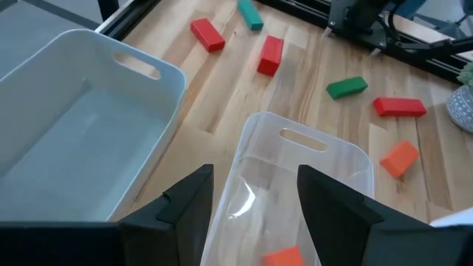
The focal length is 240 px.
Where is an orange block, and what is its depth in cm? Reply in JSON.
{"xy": [400, 159], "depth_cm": 34.4}
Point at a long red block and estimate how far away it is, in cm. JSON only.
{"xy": [389, 106], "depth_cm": 39.6}
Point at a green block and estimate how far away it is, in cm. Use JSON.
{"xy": [349, 87], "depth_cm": 39.8}
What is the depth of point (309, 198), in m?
0.09
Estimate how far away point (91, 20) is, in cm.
146.0
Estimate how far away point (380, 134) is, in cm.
38.1
